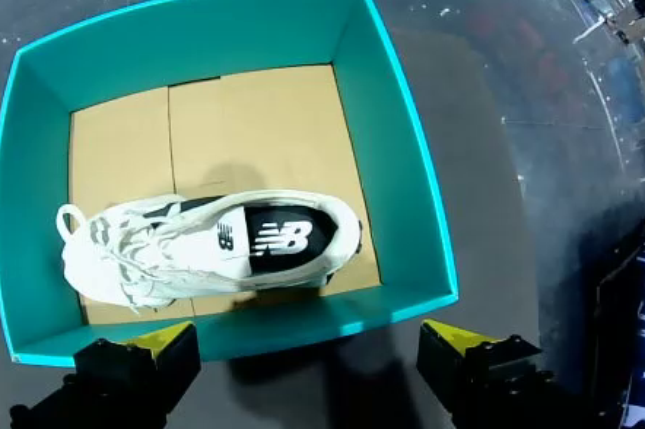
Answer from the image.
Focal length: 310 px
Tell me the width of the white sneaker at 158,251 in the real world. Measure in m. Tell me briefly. Just about 0.074m.
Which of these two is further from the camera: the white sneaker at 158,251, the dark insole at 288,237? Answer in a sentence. The farther one is the dark insole.
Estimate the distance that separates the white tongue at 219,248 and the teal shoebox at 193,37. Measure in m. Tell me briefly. Roughly 0.219m.
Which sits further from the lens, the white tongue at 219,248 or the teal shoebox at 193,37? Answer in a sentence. The teal shoebox is more distant.
